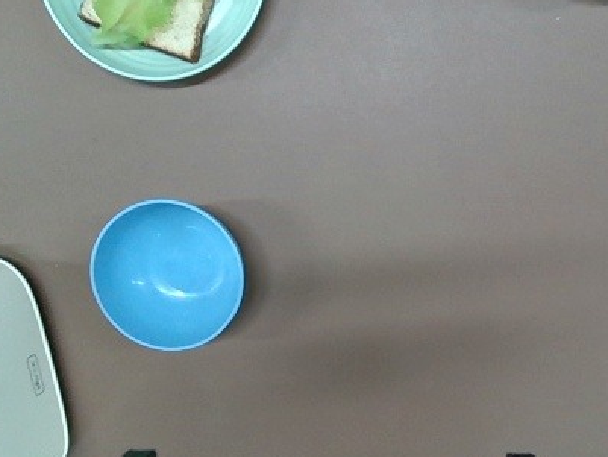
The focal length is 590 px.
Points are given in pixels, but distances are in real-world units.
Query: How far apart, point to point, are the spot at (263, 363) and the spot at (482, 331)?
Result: 216mm
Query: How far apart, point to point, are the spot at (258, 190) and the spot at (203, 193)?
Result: 52mm
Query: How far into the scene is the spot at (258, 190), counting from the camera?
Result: 557mm
